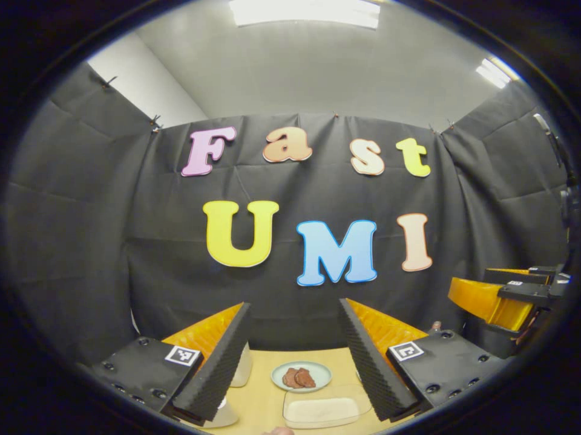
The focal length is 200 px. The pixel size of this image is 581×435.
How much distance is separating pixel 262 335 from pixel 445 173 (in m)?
1.267

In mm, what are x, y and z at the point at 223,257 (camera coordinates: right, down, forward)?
(-307, 207, 824)

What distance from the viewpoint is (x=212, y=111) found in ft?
8.024

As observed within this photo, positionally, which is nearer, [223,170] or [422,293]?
[422,293]

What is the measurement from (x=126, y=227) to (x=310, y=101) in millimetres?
2675

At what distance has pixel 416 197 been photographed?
0.760m

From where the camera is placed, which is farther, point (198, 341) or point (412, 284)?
point (412, 284)

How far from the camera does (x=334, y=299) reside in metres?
0.765

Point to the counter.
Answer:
(264, 399)

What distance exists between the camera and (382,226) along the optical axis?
2.580 ft

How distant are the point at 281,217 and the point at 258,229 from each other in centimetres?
12.4

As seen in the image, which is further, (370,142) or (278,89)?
(278,89)

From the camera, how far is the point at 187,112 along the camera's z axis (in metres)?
2.025

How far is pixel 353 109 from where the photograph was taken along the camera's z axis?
2265 millimetres

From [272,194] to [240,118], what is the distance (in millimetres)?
647

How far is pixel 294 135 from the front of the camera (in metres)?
0.973

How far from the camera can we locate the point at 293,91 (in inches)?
81.94

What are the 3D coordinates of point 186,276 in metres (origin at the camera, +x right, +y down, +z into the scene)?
(-0.509, 0.325, 0.803)
